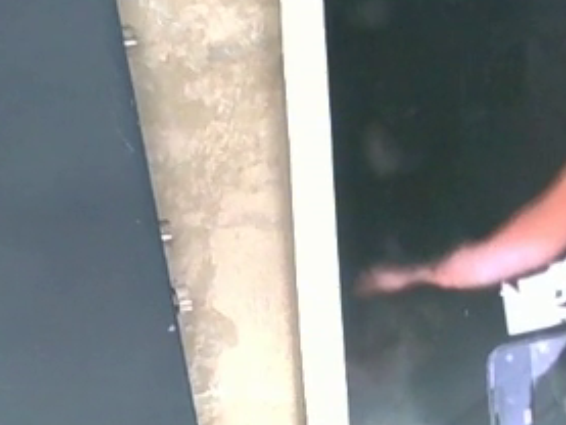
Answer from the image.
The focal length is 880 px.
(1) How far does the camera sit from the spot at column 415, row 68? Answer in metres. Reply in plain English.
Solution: The spot at column 415, row 68 is at a depth of 0.350 metres.
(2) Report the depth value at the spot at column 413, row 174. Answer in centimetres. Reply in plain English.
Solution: From the viewpoint of this photo, the spot at column 413, row 174 is 34.9 centimetres away.
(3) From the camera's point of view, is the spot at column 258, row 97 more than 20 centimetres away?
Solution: yes
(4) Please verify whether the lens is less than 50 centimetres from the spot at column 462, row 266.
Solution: yes
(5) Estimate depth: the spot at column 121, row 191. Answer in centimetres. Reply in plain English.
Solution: The camera is separated from the spot at column 121, row 191 by 28.2 centimetres.
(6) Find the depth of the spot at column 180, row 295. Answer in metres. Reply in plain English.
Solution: The spot at column 180, row 295 lies at roughly 0.324 metres from the camera.
